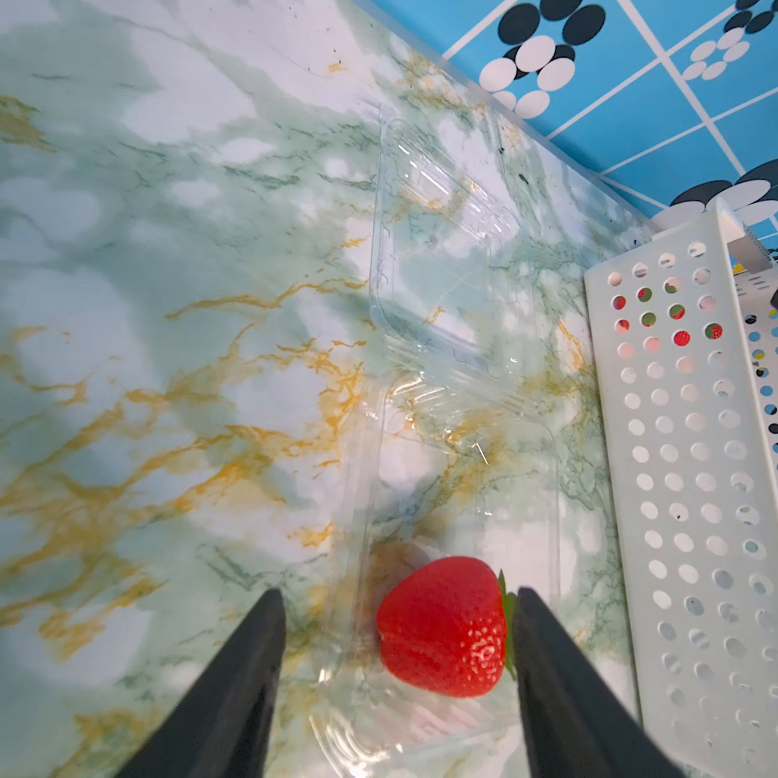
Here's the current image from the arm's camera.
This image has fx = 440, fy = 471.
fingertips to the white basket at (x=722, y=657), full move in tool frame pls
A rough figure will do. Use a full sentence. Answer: The move is 7 in to the right, 5 in down and 3 in forward.
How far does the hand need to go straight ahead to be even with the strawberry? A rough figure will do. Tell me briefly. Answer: About 1 in.
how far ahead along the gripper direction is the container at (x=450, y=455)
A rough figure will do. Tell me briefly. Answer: About 4 in along the axis.
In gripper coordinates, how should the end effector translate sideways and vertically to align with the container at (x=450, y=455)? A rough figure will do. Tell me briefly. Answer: It's 1 in to the right and 1 in down.
